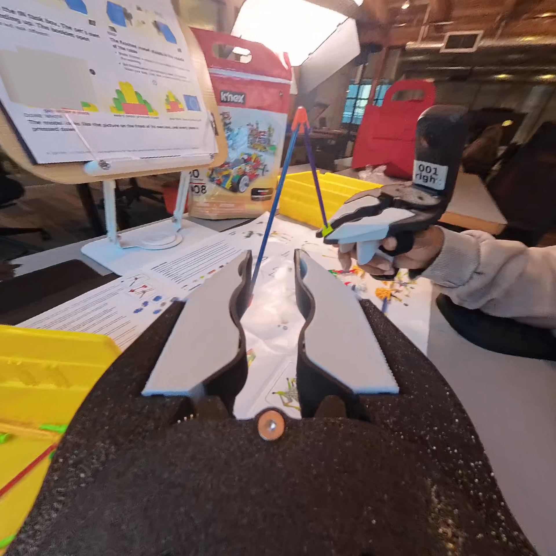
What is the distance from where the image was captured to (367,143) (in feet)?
3.369

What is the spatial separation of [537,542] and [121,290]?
1.585 feet

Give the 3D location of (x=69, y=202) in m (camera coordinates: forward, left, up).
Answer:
(2.343, 2.093, 0.755)

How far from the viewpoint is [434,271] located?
0.321m

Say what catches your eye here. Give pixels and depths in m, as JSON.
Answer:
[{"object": "red bag", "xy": [385, 135], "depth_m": 0.974}, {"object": "toy box", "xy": [246, 120], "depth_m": 0.529}, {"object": "orange connector", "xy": [300, 115], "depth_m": 0.161}, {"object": "blue rod", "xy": [277, 192], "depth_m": 0.212}, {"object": "document stand", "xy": [105, 90], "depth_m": 0.310}]

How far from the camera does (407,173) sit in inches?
38.23

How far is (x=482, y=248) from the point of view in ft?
1.006

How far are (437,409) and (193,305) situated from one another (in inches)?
3.31

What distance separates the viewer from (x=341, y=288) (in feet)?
0.337

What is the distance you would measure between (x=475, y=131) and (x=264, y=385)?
4.098 metres

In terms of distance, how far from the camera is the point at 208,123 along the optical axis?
442 mm

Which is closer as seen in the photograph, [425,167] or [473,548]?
[473,548]

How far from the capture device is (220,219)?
1.998 feet

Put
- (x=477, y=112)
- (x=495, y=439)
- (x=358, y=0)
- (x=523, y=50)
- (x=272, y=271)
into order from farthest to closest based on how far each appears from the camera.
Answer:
1. (x=523, y=50)
2. (x=477, y=112)
3. (x=358, y=0)
4. (x=272, y=271)
5. (x=495, y=439)

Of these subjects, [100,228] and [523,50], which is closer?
[100,228]

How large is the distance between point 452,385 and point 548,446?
8.2cm

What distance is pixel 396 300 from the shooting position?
15.48 inches

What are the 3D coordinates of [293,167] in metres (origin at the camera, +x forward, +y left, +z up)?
(0.998, -0.066, 0.472)
